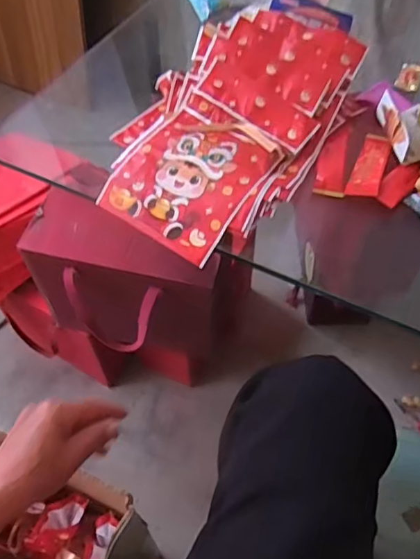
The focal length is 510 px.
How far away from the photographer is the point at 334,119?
1.924 feet

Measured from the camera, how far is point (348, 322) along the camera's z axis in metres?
0.954

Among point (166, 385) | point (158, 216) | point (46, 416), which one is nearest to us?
point (46, 416)

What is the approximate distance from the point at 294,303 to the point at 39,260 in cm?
51.8

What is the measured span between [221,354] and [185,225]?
53.5 cm

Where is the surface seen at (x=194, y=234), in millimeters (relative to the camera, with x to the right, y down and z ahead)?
(-16, -45, 519)

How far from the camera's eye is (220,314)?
1.013 meters

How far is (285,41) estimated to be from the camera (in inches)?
23.41

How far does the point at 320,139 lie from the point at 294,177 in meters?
0.065

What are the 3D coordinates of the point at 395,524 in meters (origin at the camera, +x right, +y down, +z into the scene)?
(0.255, 0.337, 0.683)

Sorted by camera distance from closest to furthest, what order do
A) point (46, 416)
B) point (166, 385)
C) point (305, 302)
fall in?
point (46, 416)
point (166, 385)
point (305, 302)

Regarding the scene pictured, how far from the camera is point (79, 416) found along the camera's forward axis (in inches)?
16.27

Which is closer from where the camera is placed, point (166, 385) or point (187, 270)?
point (187, 270)

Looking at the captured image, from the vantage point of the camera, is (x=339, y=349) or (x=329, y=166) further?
(x=339, y=349)

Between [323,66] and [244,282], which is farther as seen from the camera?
[244,282]

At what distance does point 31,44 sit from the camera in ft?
4.324

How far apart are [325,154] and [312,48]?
122 millimetres

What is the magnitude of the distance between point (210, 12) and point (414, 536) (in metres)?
0.782

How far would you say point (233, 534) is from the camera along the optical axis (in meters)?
0.375

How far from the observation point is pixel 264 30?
60.7cm

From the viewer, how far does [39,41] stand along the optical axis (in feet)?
4.256

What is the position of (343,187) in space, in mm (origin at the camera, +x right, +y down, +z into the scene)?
(138, -95, 540)

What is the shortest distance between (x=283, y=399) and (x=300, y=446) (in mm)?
40
